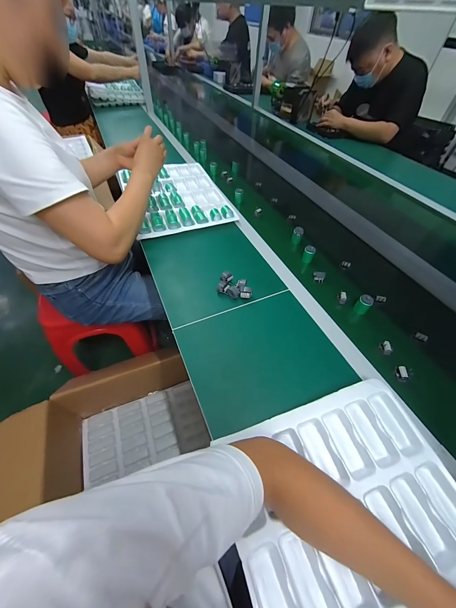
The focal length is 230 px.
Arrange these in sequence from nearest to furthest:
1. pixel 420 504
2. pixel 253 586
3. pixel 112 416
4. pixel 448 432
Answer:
pixel 253 586, pixel 420 504, pixel 448 432, pixel 112 416

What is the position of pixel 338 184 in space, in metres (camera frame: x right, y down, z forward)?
(0.718, -0.776, 1.532)

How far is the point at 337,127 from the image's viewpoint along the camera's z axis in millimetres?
1295

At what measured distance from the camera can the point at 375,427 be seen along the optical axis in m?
0.374

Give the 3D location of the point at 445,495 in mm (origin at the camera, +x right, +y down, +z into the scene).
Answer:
(306, 270, 326)

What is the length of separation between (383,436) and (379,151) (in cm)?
149.7

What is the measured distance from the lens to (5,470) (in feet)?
2.056

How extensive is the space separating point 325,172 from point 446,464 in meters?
1.674

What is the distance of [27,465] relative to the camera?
0.628 m

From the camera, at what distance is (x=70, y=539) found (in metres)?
0.126

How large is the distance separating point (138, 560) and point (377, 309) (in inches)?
23.66

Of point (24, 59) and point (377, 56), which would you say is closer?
point (24, 59)

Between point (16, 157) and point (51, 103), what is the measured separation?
1.460 m

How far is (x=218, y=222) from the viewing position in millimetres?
728

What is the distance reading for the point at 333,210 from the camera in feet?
3.032

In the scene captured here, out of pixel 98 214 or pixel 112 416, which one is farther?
pixel 112 416

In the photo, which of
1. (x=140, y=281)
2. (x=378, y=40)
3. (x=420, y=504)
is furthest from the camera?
(x=378, y=40)

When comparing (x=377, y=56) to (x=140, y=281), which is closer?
(x=140, y=281)

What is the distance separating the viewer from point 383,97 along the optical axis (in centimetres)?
130.2

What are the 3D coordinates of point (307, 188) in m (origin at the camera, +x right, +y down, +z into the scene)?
(0.356, -0.521, 1.064)

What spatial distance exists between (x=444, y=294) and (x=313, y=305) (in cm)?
40.7

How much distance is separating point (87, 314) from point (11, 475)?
45.7cm

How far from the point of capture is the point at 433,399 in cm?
45.8
